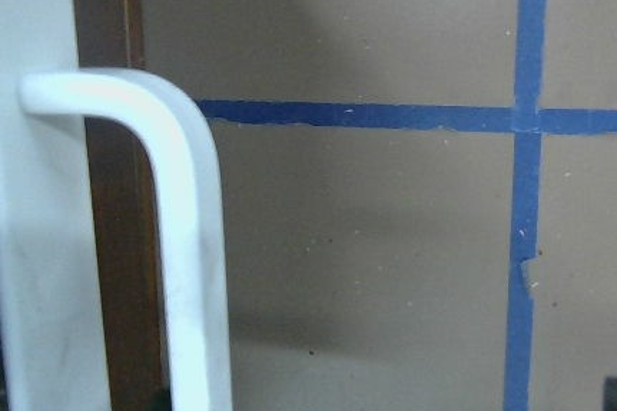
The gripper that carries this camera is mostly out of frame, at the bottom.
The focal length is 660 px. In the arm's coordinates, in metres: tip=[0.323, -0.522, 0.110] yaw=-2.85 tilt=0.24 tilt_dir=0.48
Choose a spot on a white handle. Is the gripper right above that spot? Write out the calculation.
White handle: at (30, 90)
Spot straight below the gripper: (442, 260)
Offset right in the image ≈ -0.076 m
Offset up in the image ≈ 0.075 m
Image right, in the arm's axes = (cos(yaw), sin(yaw)) = (cos(-2.85), sin(-2.85)) = (-0.958, -0.287)
Image up, in the arm's axes = (-sin(yaw), cos(yaw)) = (0.287, -0.958)
Move = offset right × image right + offset up × image up = -0.076 × (-0.958, -0.287) + 0.075 × (0.287, -0.958) = (0.094, -0.050) m
New position = tip + move = (0.323, -0.522) + (0.094, -0.050) = (0.417, -0.572) m
Length of the move = √(0.094² + (-0.050)²) = 0.106 m
Lined up (within 0.02 m)? 0.106 ≥ 0.02, so no
